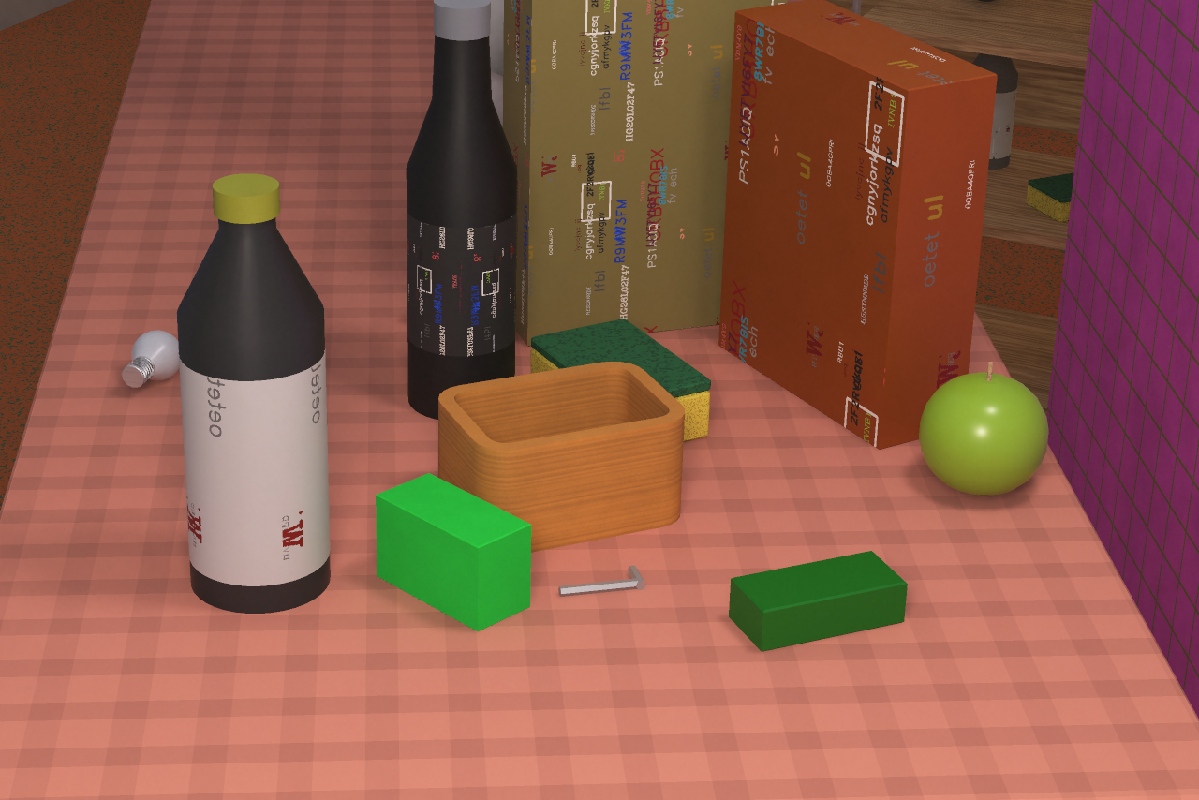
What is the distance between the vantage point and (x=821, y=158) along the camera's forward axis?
52.83 inches

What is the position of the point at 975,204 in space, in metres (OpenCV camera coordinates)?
(0.200, -0.104, 1.318)

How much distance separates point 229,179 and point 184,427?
12.1 centimetres

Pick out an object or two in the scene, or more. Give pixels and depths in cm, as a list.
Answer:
- block (453, 551): 116.0 cm
- bulb (152, 359): 138.8 cm

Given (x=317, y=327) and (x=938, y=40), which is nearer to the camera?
(x=317, y=327)

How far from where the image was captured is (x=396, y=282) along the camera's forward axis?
1549 millimetres

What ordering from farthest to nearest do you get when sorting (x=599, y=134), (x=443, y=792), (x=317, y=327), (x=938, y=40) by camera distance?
(x=938, y=40) → (x=599, y=134) → (x=317, y=327) → (x=443, y=792)

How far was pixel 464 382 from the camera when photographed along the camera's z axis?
136.0cm

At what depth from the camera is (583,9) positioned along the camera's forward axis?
4.548ft

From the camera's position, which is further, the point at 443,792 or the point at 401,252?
the point at 401,252

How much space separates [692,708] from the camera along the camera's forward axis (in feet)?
3.641

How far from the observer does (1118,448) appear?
7.501ft

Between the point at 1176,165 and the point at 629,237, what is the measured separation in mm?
815

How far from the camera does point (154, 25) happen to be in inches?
79.90

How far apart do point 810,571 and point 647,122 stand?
0.355m

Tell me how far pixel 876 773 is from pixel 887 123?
375 mm

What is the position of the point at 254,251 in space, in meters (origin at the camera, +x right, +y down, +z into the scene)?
(-0.156, -0.067, 1.117)

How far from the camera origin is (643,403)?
1.284 meters
